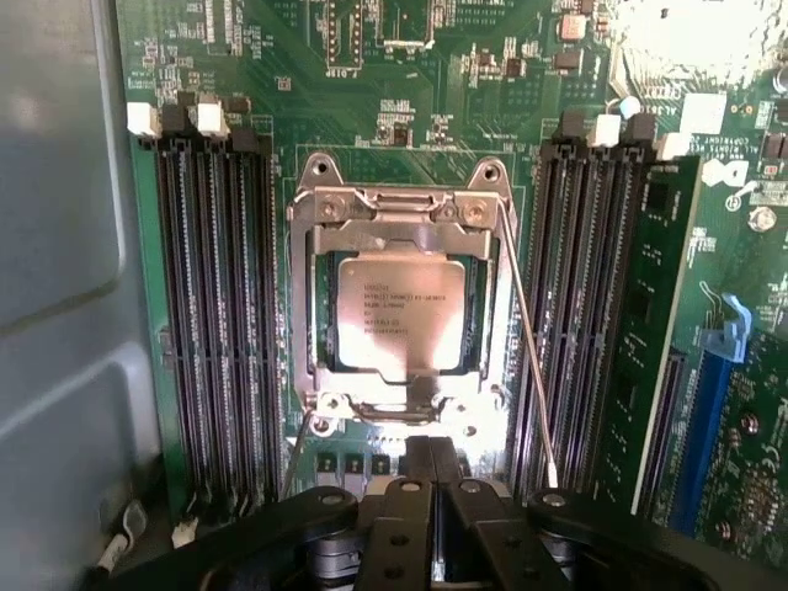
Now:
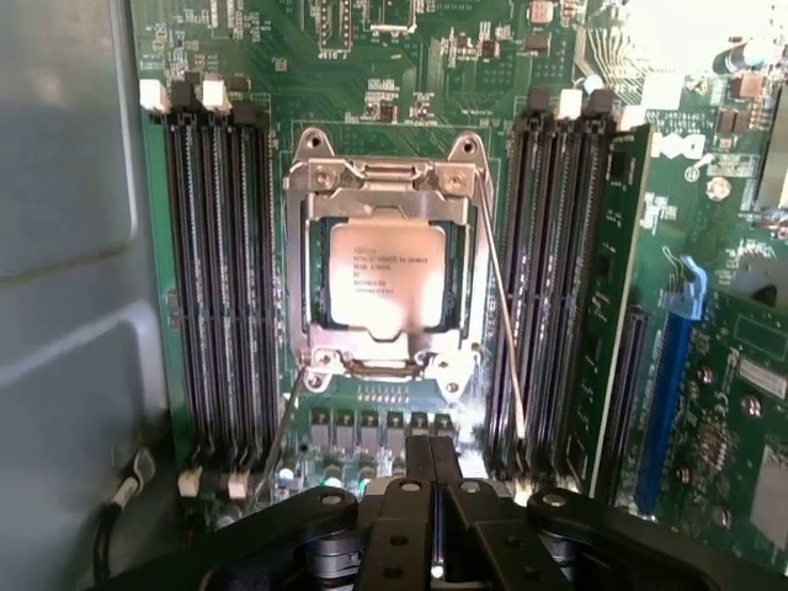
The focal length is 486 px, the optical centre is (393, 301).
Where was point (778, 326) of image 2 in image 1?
out of view
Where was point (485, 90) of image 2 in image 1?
[510, 112]
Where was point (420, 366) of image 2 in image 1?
[436, 409]
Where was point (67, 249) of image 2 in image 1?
[44, 295]
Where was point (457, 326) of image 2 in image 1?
[476, 368]
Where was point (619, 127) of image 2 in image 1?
[661, 156]
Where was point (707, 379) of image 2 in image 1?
[752, 429]
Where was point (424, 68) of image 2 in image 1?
[442, 88]
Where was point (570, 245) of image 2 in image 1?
[600, 280]
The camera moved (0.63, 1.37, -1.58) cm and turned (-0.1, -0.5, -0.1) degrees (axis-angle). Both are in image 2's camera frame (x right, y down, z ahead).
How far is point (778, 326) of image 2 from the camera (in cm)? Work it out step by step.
Same point in image 1: out of view, so can't triangulate
Estimated depth ≈ 14.0 cm
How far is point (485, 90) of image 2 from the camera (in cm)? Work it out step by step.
Same point in image 1: (510, 112)
Lens distortion: small
Corrected for the turn = (510, 112) rotated by (0.1, 0.5, 0.1) degrees = (515, 111)
Disparity in x = 515 - 485 = 30 px
Pixels from centre = 515 - 393 = 122 px
Depth = (focal length * move right - pixels from centre * move ahead) / disparity = (486 * 0.63 - 122 * (-1.58)) / 30 = (306.18 - (-192.76)) / 30 = 498.94 / 30 = 16.6 cm
